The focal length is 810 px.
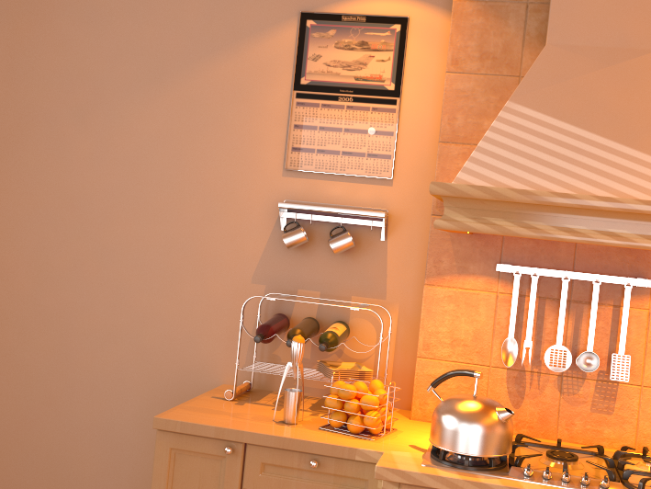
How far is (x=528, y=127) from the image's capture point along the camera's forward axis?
7.79 feet

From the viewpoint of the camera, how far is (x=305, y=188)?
10.2 ft

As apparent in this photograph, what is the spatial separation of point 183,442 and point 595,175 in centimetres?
148

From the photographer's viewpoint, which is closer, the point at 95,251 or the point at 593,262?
the point at 593,262

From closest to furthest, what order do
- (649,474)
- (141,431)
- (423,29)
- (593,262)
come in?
(649,474) → (593,262) → (423,29) → (141,431)

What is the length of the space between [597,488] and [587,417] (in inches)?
21.4

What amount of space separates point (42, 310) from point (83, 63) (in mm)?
1006

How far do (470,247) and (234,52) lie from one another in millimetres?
1192

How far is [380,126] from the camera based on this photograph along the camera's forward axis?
3.03m

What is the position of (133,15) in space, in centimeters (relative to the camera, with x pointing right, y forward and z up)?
(-76, 326, 91)

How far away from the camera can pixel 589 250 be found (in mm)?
2712

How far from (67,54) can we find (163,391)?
1404mm

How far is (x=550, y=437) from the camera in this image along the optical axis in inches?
108

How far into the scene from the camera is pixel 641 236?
7.19ft

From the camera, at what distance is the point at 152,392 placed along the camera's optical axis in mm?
3233

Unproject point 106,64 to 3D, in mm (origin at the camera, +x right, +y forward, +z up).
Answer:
(-876, 3285, 718)

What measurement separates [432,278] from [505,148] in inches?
25.2

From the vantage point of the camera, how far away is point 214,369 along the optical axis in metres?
3.18

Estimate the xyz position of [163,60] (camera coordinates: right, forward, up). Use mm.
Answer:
(-635, 3228, 725)

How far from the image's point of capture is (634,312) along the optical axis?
2678mm

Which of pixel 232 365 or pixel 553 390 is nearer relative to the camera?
pixel 553 390

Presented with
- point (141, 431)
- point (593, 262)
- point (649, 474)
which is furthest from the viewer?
point (141, 431)

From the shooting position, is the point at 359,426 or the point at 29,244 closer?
the point at 359,426
